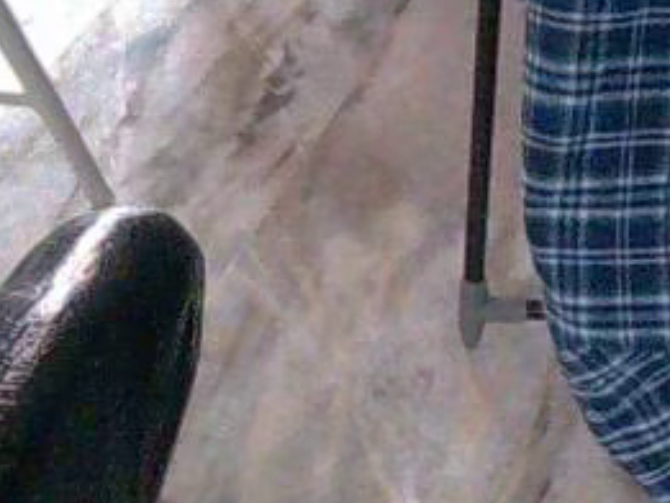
range to pixel (540, 447) (millimeters)	756
pixel (62, 298) camera depth (millimeters)	81
larger camera distance pixel (442, 242) or pixel (591, 501)	pixel (442, 242)
pixel (240, 175) camera depth (millimeters)	906
estimated depth of pixel (476, 245) (millimeters)	750
pixel (442, 242) ↔ pixel (476, 245) distance (millimeters)	109
depth of pixel (1, 124) (millimeters)	944
